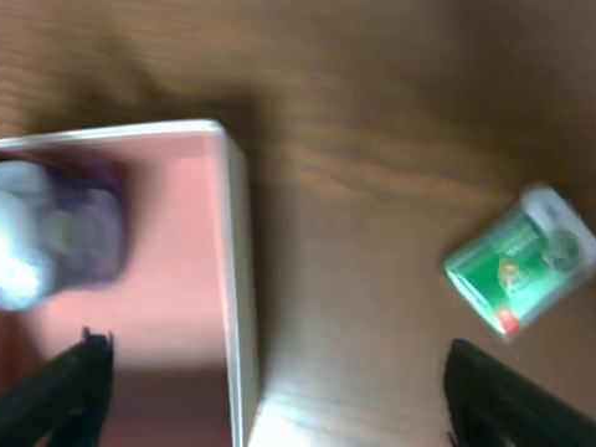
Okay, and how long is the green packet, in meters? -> 0.091
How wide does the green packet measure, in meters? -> 0.060
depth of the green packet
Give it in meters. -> 0.258
